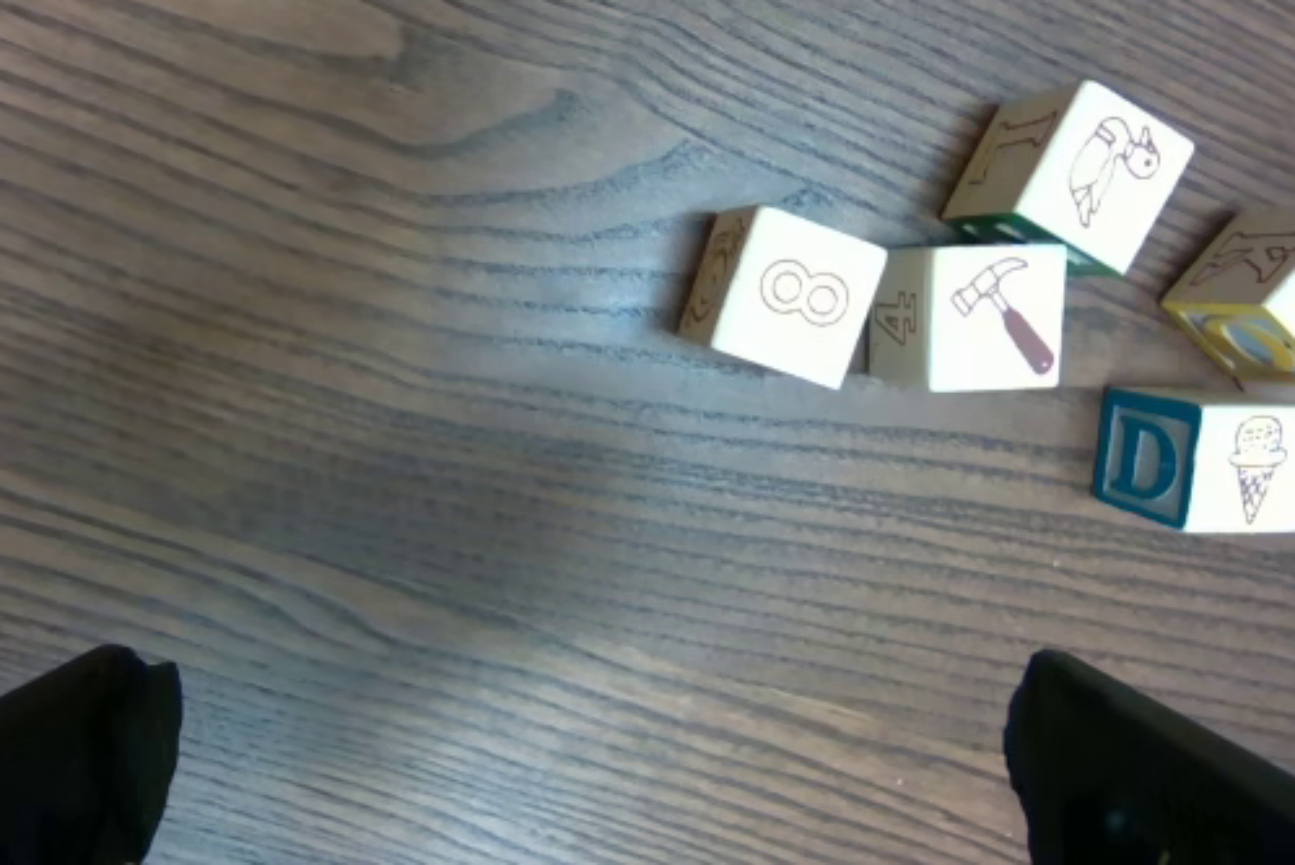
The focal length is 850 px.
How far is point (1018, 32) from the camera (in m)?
0.196
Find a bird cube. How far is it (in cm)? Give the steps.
Position in the image: (1078, 164)
Edge pixels: (985, 132), (1153, 225)
Apparent size = √((1153 - 985)² + (225 - 132)²) = 192 px
Real size ≈ 4.0 cm
Depth = focal length × real size / apparent size = 850 × 4.0 / 192 = 17.7 cm
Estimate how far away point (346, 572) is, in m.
0.197
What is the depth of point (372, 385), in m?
0.191
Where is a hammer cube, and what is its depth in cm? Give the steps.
Position in the image: (966, 310)
Edge pixels: (968, 248), (968, 390)
Apparent size = 390 - 248 = 142 px
Real size ≈ 2.9 cm
Depth = focal length × real size / apparent size = 850 × 2.9 / 142 = 17.4 cm
